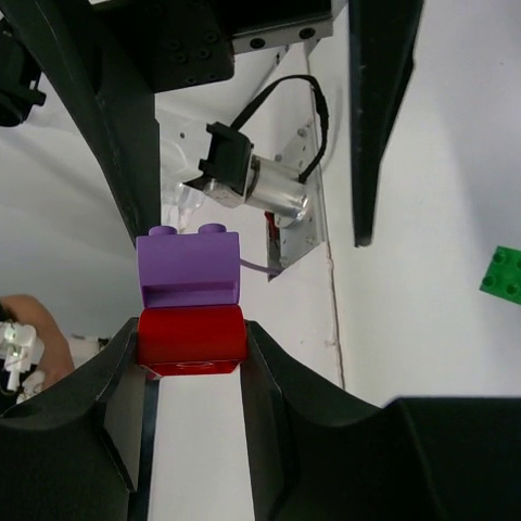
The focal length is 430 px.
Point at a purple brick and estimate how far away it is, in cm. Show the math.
Position in the image: (188, 270)
Edges: (138, 268), (239, 263)
Size in pixels = √((239 - 138)² + (268 - 263)²) = 101 px
Actual size ≈ 3.1 cm
Depth = focal length × actual size / size in pixels = 430 × 3.1 / 101 = 13.2 cm
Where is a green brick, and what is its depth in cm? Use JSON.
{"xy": [513, 276], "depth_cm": 26.0}
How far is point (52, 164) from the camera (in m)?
1.109
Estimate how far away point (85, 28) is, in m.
0.135
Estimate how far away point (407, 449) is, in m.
0.039
